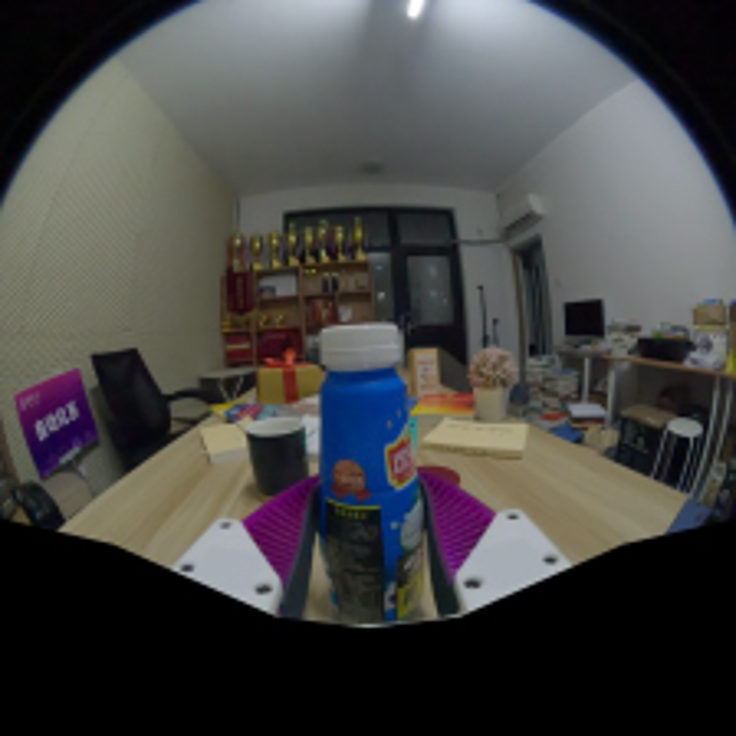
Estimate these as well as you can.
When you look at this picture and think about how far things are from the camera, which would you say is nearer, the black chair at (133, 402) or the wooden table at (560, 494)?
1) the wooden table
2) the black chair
1
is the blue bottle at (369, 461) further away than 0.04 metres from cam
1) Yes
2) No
1
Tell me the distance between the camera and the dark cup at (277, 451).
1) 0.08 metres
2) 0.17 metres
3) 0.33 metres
3
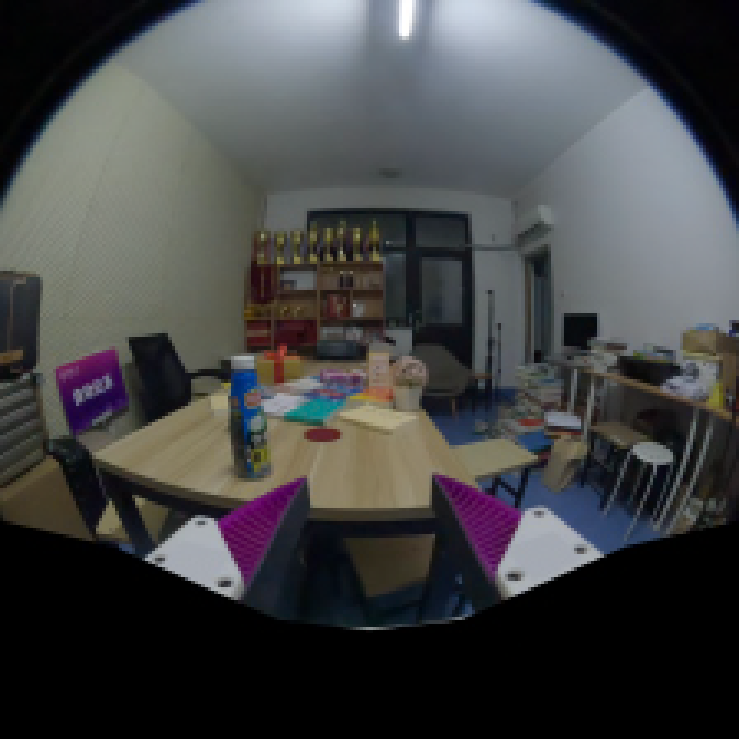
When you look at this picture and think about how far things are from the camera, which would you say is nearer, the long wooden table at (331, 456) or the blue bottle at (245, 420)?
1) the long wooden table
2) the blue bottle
2
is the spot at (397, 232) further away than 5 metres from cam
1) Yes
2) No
2
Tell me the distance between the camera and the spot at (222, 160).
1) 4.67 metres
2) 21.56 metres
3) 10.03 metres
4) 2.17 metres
4
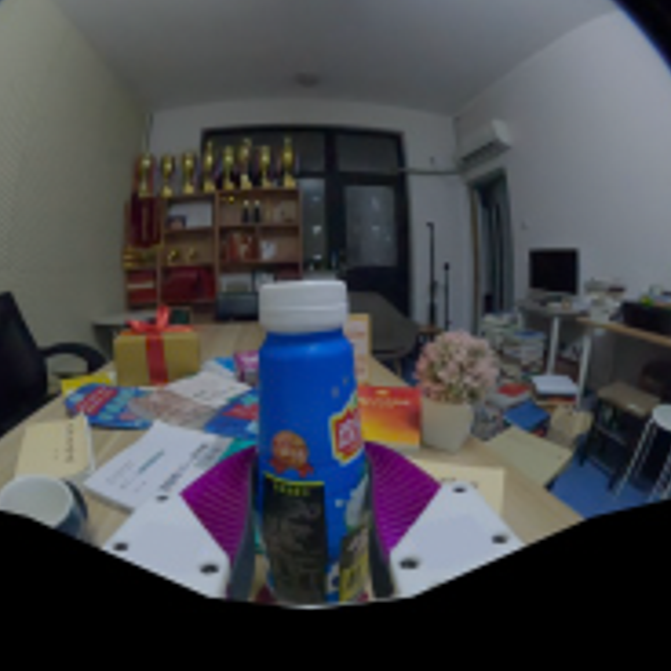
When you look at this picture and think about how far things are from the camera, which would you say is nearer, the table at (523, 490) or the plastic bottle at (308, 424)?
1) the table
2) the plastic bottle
2
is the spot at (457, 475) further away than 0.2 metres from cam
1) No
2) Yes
2
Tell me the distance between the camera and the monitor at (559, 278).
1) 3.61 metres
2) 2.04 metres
2
